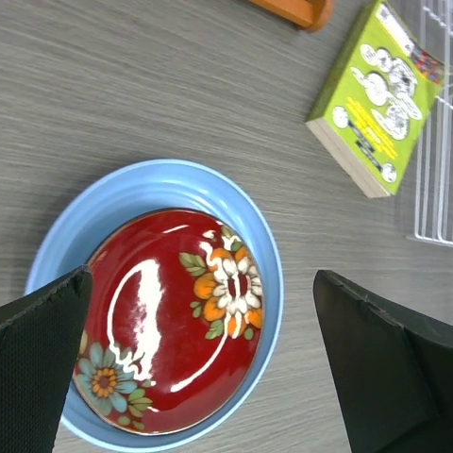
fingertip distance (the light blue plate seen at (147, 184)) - 4.8 in
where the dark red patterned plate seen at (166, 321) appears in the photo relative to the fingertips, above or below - below
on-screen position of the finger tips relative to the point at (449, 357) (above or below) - above
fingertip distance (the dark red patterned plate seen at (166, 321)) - 5.1 in
